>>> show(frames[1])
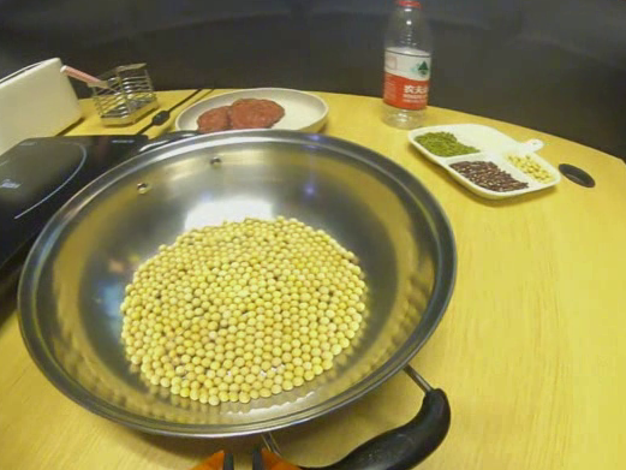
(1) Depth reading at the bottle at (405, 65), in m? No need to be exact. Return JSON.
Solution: {"result_m": 0.45}
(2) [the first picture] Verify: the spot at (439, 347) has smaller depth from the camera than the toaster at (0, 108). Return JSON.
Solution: {"result": true}
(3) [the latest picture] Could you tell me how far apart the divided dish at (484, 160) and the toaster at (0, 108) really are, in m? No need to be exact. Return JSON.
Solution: {"result_m": 0.69}
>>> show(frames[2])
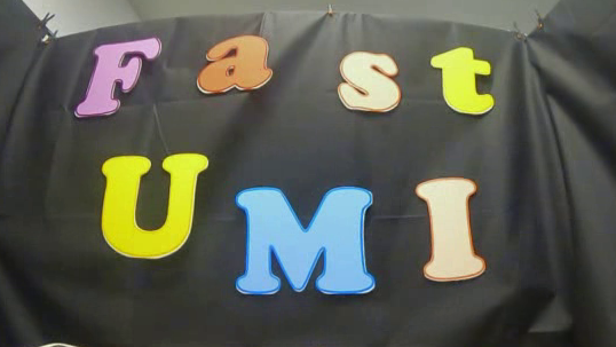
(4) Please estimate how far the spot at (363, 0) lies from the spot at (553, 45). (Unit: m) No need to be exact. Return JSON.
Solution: {"result_m": 2.01}
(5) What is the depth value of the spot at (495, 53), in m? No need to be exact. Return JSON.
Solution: {"result_m": 1.09}
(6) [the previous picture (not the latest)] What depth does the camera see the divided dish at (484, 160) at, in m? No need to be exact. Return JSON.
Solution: {"result_m": 0.42}
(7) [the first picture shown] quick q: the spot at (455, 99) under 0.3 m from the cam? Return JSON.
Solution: {"result": false}
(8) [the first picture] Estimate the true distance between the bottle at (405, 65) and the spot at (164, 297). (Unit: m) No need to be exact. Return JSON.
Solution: {"result_m": 0.43}
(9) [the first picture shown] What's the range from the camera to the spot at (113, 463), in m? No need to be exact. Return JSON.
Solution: {"result_m": 0.16}
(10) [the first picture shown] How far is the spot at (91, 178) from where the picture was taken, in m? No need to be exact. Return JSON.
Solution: {"result_m": 0.34}
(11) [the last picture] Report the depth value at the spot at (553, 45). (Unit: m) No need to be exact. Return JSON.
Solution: {"result_m": 0.90}
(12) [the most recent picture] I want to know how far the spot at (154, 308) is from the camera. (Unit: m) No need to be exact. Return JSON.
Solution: {"result_m": 0.87}
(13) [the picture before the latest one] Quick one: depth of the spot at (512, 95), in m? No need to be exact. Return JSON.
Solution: {"result_m": 0.53}
